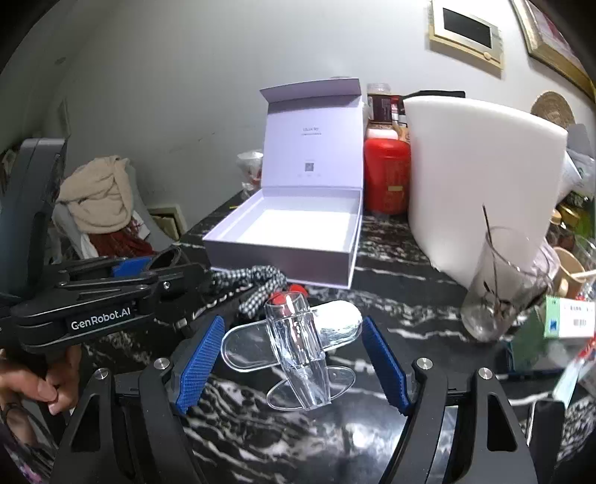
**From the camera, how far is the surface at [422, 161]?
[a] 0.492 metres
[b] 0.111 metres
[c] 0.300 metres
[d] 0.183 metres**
c

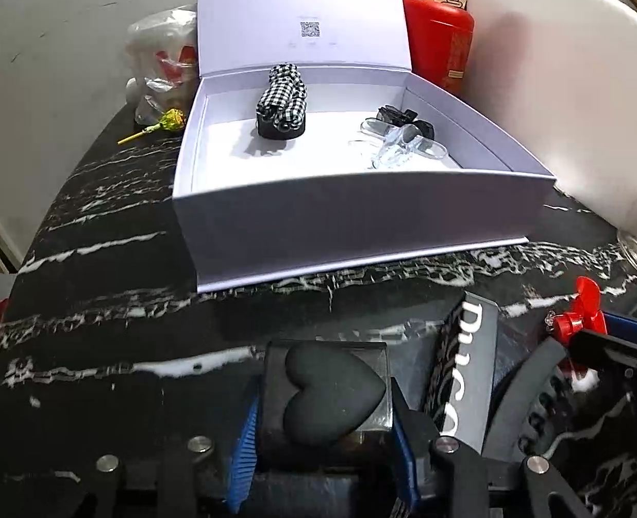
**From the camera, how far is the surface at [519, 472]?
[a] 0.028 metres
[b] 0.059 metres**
b

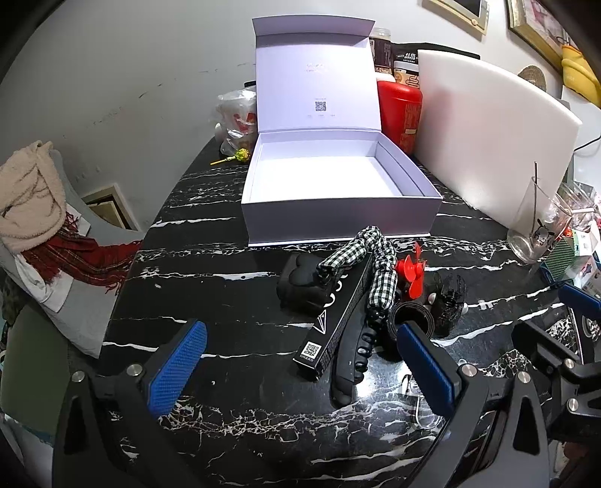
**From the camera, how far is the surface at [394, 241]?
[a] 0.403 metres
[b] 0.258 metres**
b

